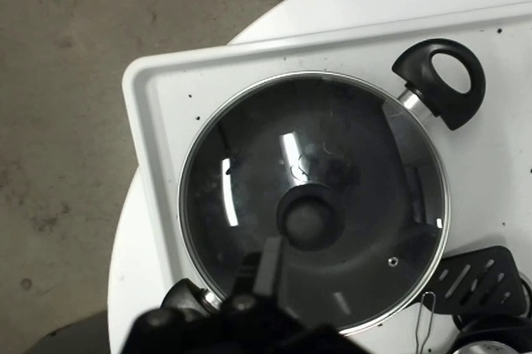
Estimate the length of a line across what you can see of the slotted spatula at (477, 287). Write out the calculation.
Real span ≈ 10.9 cm
Edges: (423, 298), (523, 278)
Span in the image = √((523 - 423)² + (298 - 278)²) = 102 px
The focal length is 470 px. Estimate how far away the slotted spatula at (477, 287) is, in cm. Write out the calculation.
Depth = focal length × real span / span in the image = 470 × 10.9 / 102 = 50.2 cm
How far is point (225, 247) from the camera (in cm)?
49.8
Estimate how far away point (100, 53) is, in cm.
124.4
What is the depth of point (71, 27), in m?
1.235
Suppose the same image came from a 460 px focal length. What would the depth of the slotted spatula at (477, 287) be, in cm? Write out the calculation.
Depth = focal length × real span / span in the image = 460 × 10.9 / 102 = 49.2 cm
